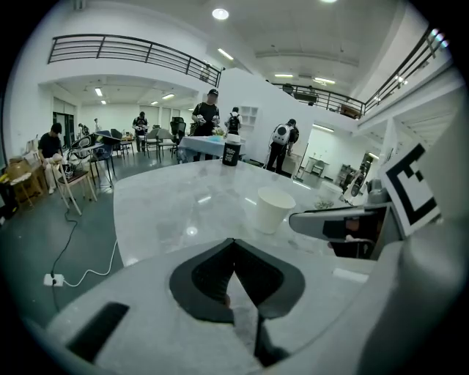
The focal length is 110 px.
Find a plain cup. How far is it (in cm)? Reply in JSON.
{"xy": [275, 209], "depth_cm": 17.2}
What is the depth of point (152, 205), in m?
0.211
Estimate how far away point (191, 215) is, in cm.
21.4
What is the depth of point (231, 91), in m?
3.548
